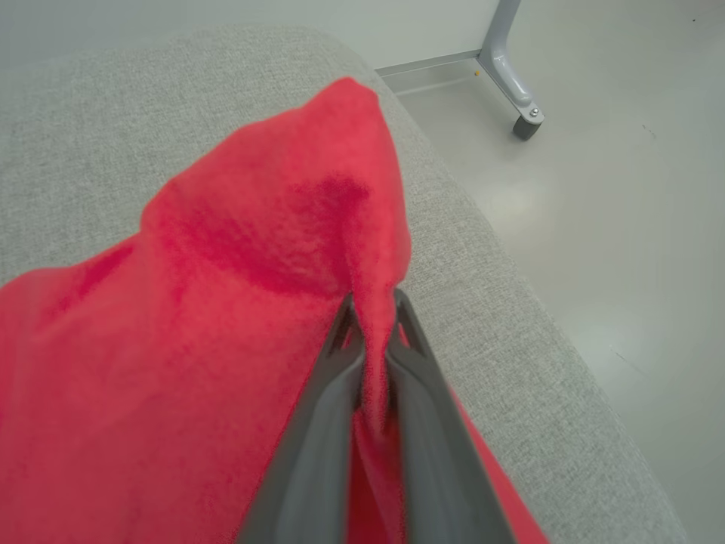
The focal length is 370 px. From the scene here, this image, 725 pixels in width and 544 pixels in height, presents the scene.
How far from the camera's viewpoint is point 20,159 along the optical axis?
18.6cm

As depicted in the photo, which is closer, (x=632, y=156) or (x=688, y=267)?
(x=688, y=267)

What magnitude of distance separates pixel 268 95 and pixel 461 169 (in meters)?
0.547

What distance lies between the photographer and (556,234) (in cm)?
67.3

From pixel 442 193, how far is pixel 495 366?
0.344 feet

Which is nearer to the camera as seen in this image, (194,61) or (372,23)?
(194,61)

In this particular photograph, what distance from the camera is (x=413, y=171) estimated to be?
0.226 meters

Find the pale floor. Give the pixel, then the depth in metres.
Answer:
(671, 227), 0.686 metres

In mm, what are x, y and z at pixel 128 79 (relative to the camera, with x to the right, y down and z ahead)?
(-147, -121, 227)

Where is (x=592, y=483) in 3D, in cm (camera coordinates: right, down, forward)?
(10.2, 9.4, 16.3)

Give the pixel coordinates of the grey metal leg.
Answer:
[504, 52]

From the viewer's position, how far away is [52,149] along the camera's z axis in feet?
0.628

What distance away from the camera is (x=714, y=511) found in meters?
0.432

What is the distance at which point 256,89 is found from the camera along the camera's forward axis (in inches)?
9.31

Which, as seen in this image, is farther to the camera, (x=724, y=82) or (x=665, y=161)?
(x=724, y=82)

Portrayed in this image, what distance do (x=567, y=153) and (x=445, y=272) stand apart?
0.727 meters

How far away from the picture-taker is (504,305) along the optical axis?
0.639 feet

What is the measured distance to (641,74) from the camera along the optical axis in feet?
3.003

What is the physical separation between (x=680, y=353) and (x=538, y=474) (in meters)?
0.560
